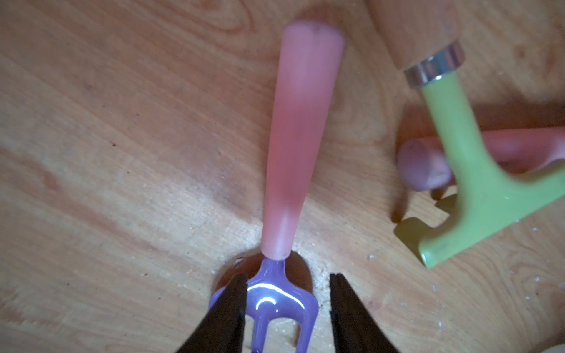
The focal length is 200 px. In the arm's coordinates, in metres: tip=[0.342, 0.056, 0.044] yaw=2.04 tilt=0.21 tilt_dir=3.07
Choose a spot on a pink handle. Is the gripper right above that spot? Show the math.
Pink handle: at (312, 44)
Where the gripper would land: (283, 264)
Gap right in the picture ≈ 0.011 m
Gap up in the picture ≈ 0.097 m
Picture right, in the arm's axes = (cos(yaw), sin(yaw)) = (cos(2.04), sin(2.04)) = (-0.452, 0.892)
Picture up, in the arm's axes = (-sin(yaw), cos(yaw)) = (-0.892, -0.452)
Move = gap right × picture right + gap up × picture up = 0.011 × (-0.452, 0.892) + 0.097 × (-0.892, -0.452) = (-0.091, -0.034) m
New position = tip + move = (0.342, 0.056) + (-0.091, -0.034) = (0.251, 0.022) m
Distance to move = √((-0.091)² + (-0.034)²) = 0.097 m
Lined up (within 0.02 m)? 0.097 ≥ 0.02, so no
